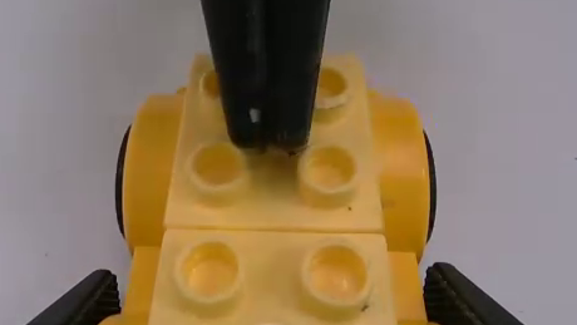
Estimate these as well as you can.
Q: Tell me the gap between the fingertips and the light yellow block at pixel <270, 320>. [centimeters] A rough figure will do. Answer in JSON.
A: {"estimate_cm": 3}
